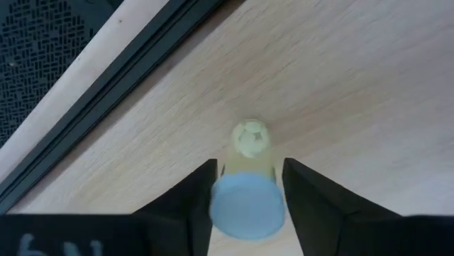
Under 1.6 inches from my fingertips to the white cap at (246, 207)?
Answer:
yes
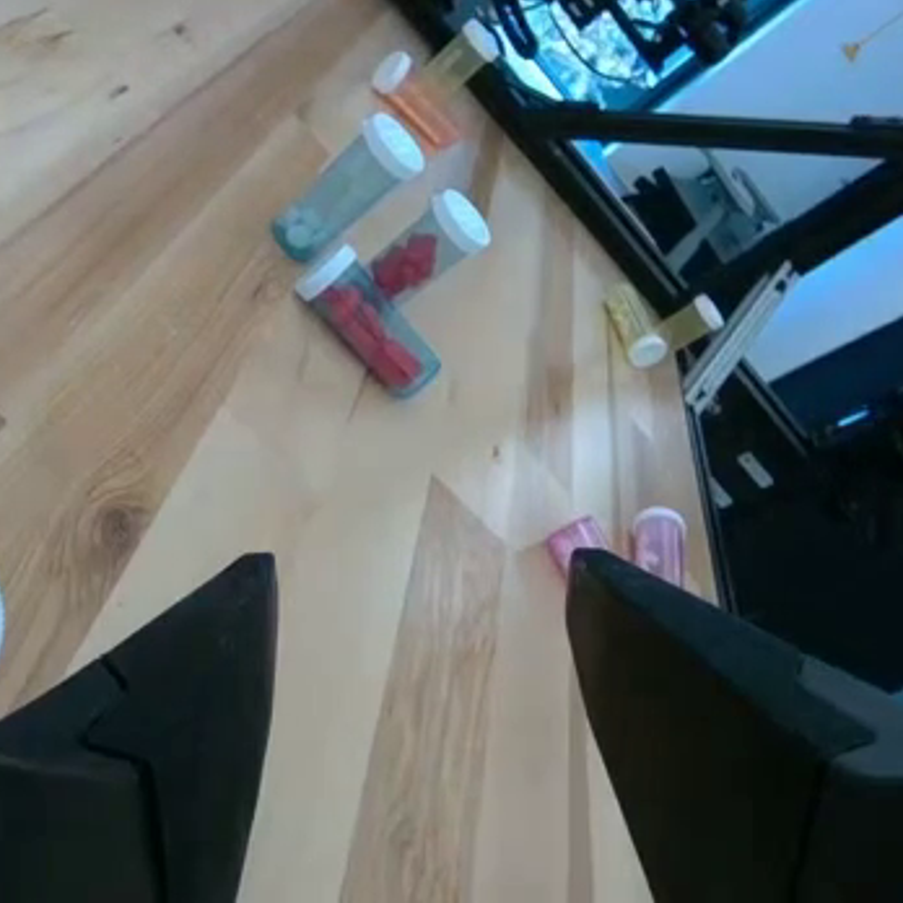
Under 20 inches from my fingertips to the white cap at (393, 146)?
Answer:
yes
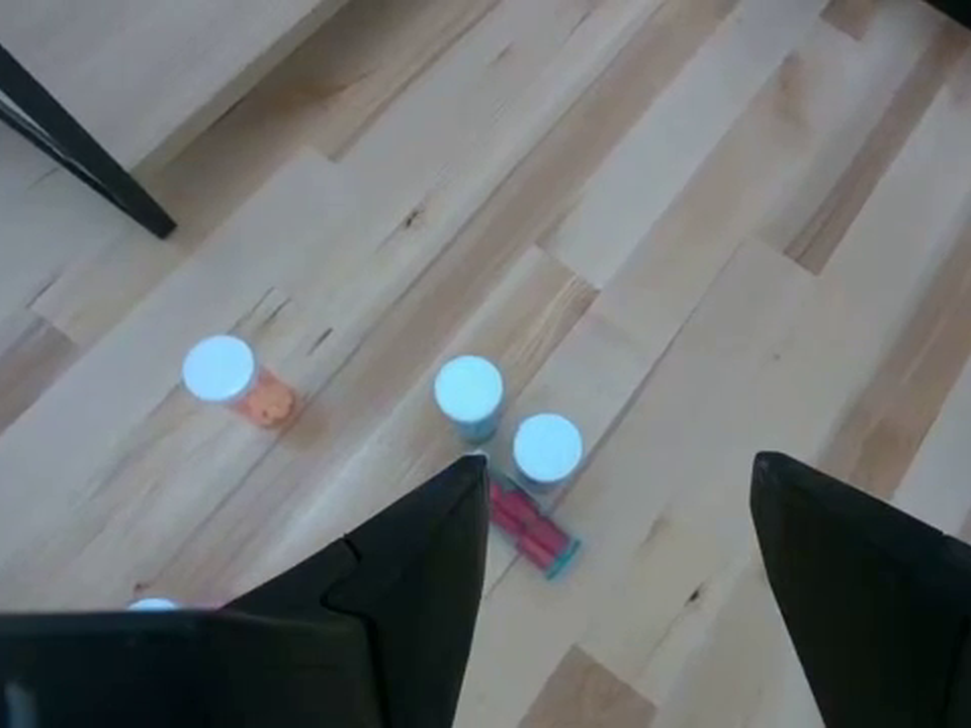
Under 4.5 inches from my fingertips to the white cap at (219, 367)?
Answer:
no
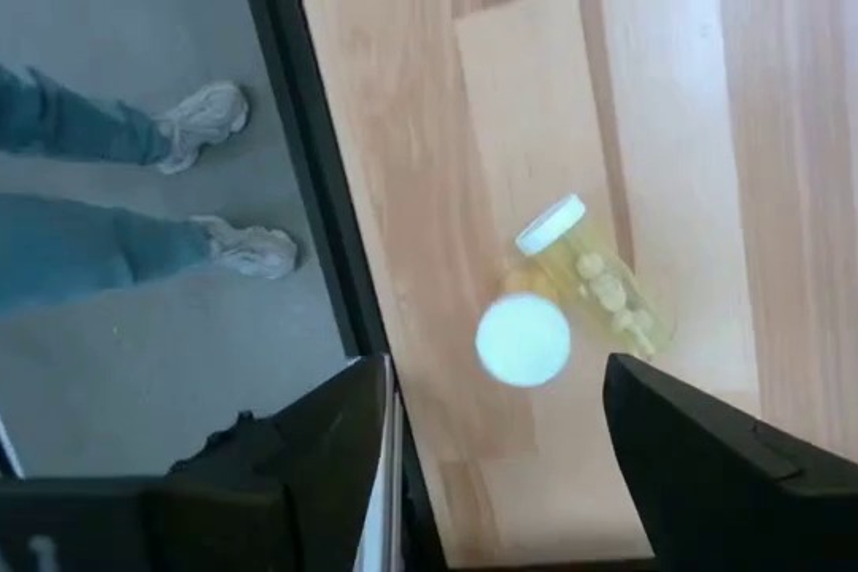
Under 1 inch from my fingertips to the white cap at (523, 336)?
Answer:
no
